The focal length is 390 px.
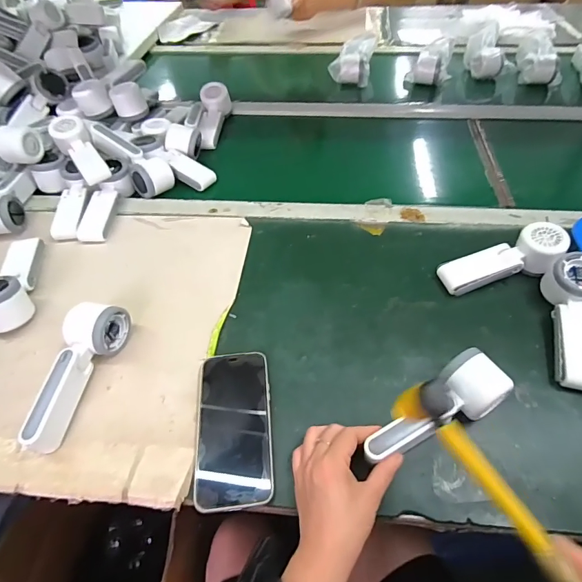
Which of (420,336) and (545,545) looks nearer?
(545,545)

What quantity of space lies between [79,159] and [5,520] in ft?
1.85

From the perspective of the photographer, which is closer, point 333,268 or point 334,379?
point 334,379

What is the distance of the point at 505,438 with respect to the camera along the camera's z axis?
40.7 centimetres

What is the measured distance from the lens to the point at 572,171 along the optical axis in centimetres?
118.1

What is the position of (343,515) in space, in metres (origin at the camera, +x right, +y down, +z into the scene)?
(0.043, 0.184, 0.325)

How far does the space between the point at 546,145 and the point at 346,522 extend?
4.273 ft

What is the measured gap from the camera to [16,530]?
74.1 cm

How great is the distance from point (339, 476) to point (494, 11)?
52.55 inches

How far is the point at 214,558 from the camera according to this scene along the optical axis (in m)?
0.59

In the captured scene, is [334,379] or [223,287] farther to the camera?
[223,287]

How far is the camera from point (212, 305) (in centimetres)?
53.0

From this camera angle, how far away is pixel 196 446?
0.41 metres

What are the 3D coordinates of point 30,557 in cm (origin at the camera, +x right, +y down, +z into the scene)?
(-47.5, 48.6, 74.5)

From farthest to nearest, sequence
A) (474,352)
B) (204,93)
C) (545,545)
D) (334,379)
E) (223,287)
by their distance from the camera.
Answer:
1. (204,93)
2. (223,287)
3. (334,379)
4. (474,352)
5. (545,545)

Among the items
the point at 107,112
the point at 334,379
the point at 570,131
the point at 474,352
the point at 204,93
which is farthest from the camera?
the point at 570,131

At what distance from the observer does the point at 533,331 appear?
0.48m

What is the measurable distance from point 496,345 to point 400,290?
0.14 m

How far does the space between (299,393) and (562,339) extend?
310 mm

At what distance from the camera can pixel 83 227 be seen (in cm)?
62.4

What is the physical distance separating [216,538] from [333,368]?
13.38 inches

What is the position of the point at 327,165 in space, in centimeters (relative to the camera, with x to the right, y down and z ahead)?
(15.5, -53.5, 165.7)

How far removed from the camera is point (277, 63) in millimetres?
1389
